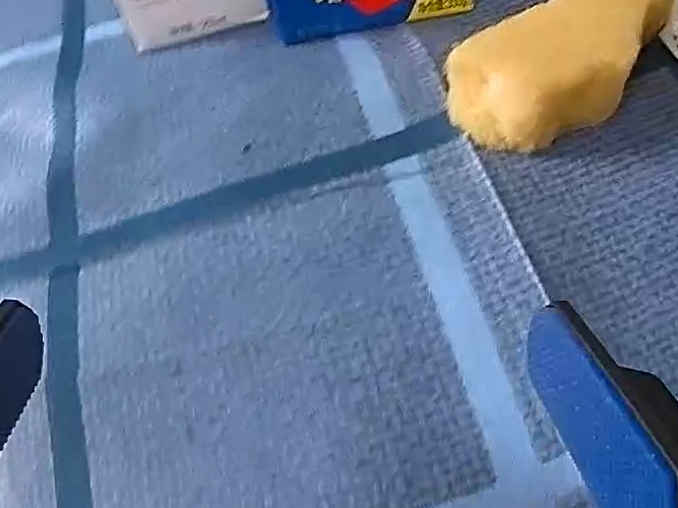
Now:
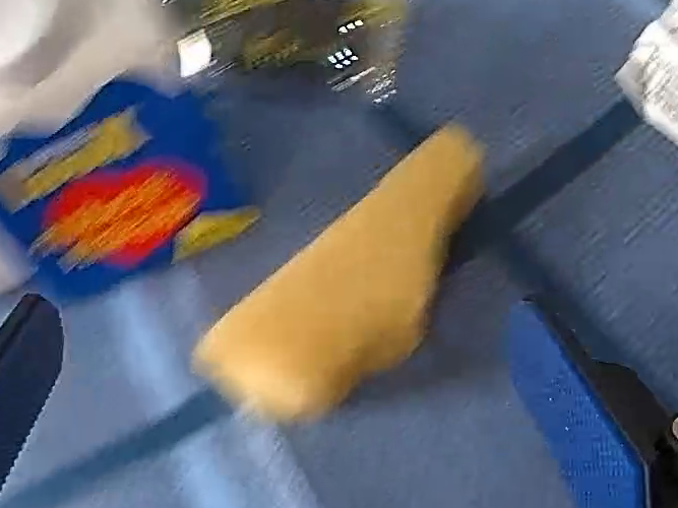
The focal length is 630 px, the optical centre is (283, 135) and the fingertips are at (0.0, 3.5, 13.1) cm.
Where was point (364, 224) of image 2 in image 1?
out of view
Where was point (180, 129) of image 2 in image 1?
out of view
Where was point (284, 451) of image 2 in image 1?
[486, 183]
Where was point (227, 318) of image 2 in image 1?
[474, 38]
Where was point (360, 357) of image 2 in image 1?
[576, 94]
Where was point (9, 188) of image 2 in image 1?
out of view
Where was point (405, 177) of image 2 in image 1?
out of view
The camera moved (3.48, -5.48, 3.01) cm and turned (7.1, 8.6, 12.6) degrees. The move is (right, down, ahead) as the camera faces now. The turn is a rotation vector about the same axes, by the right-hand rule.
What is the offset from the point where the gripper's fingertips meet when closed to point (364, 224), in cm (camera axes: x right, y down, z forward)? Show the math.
In image 1: out of view, so can't triangulate
Depth ≈ 14.6 cm
Right of the camera = (x - centre x) · depth / focal length = (364 - 283) · 14.6 / 630 = 1.9 cm
Down from the camera = (y - centre y) · depth / focal length = (224 - 135) · 14.6 / 630 = 2.1 cm
From the fingertips = (right, down, depth) - fingertips = (1.9, 2.1, 14.6) - (0.0, 3.5, 13.1) = (1.9, -1.4, 1.5) cm
Would closing now pinch that exact spot? no
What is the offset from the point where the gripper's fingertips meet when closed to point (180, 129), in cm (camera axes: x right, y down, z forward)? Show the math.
In image 1: out of view, so can't triangulate
Depth ≈ 16.1 cm
Right of the camera = (x - centre x) · depth / focal length = (180 - 283) · 16.1 / 630 = -2.6 cm
Down from the camera = (y - centre y) · depth / focal length = (129 - 135) · 16.1 / 630 = -0.2 cm
From the fingertips = (right, down, depth) - fingertips = (-2.6, -0.2, 16.1) - (0.0, 3.5, 13.1) = (-2.6, -3.7, 3.0) cm
Would closing now pinch that exact spot? no
